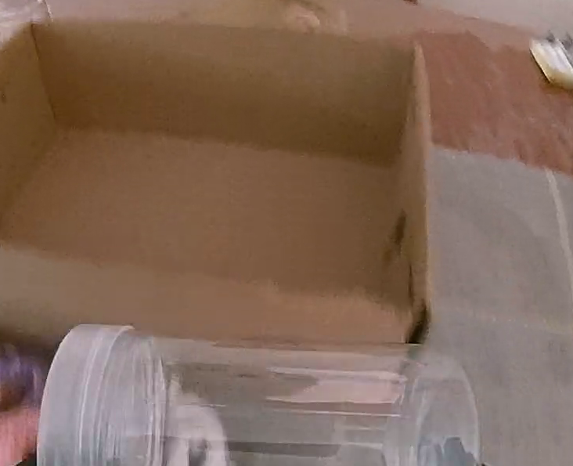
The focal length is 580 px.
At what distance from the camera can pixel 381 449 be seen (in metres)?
0.108

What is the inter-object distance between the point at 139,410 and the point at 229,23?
323mm

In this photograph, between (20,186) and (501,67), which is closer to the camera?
(20,186)

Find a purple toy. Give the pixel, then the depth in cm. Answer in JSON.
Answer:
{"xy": [1, 382], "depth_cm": 25.6}

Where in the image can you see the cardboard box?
[153,272]

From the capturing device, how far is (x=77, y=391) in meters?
0.104

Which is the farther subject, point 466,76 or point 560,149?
point 466,76

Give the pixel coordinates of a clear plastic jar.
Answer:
(255,437)

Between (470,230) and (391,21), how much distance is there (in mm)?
333

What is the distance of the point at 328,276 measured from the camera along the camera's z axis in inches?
14.37

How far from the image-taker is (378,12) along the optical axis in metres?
0.642

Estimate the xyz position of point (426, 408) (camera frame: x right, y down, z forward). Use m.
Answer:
(0.029, 0.035, 0.112)

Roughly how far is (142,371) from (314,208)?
0.991 ft

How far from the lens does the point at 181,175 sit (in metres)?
0.424

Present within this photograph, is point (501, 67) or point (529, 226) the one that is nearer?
point (529, 226)

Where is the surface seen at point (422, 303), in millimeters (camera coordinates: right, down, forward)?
(53, 27, 223)

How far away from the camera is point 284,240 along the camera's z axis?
0.385 m

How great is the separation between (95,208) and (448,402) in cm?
33.8

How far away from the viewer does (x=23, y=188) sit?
0.415 metres

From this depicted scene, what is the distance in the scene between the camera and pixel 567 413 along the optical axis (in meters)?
0.300
